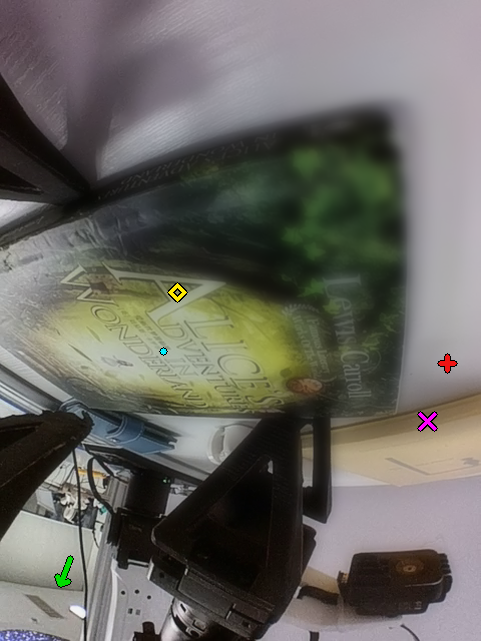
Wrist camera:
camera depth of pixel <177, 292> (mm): 107
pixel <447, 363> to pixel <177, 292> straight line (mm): 127
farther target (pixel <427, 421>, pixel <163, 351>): pixel <427, 421>
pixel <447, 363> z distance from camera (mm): 143
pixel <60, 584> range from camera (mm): 3416
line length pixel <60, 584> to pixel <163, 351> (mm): 5878
